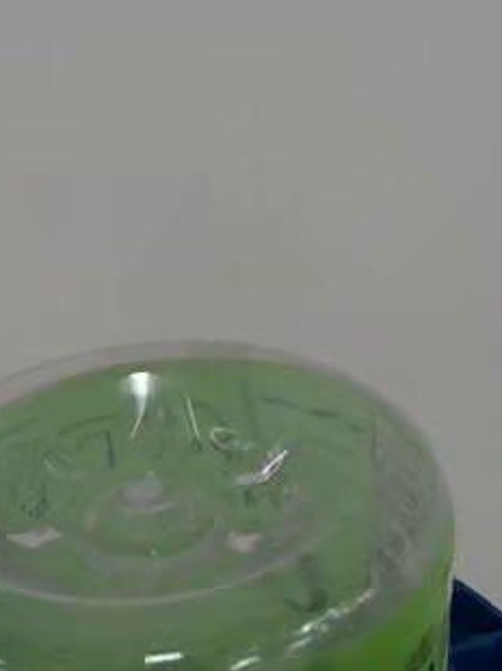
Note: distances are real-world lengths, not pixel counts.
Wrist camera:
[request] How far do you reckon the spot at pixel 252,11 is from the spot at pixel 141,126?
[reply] 5cm
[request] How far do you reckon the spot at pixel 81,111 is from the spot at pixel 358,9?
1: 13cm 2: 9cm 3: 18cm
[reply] 2: 9cm
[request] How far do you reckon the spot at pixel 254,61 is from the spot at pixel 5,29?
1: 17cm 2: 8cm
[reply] 2: 8cm
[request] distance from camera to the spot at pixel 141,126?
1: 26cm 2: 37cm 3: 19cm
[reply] 1: 26cm
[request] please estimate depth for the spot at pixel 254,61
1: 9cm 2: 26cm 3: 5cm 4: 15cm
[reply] 2: 26cm
